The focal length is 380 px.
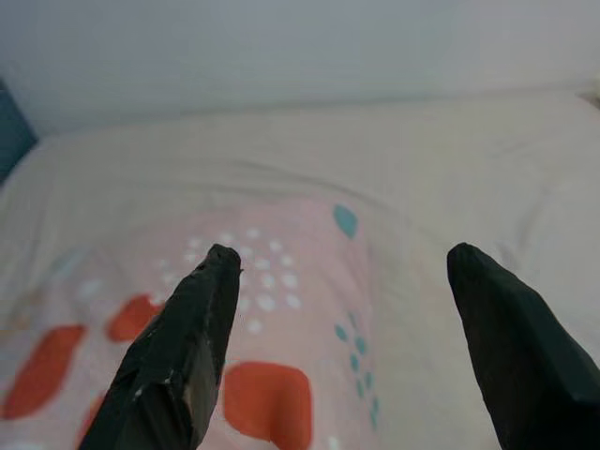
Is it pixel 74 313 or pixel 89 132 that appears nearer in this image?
pixel 74 313

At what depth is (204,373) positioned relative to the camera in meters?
0.072

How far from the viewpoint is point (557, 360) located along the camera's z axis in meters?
0.064

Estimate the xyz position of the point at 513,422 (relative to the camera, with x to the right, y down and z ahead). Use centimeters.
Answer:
(3.9, 3.7, 7.1)

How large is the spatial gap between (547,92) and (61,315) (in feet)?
3.324

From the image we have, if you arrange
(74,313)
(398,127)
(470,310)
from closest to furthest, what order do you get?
(470,310) → (74,313) → (398,127)

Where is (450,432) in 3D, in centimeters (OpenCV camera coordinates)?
(13.3, 19.1, 34.5)

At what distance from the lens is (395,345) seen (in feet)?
1.346

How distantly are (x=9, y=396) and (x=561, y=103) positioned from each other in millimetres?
1031

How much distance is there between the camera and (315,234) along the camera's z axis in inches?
14.62

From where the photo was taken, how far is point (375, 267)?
1.620 feet

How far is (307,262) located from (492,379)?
25.6 centimetres

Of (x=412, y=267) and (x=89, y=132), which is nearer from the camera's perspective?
(x=412, y=267)

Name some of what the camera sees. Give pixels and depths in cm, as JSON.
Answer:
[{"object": "pillow", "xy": [280, 308], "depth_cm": 28.3}]

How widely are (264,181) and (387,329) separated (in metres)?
0.337

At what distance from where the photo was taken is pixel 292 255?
1.095 ft

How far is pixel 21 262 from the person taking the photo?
0.539m

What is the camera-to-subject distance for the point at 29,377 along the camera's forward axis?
0.248 m
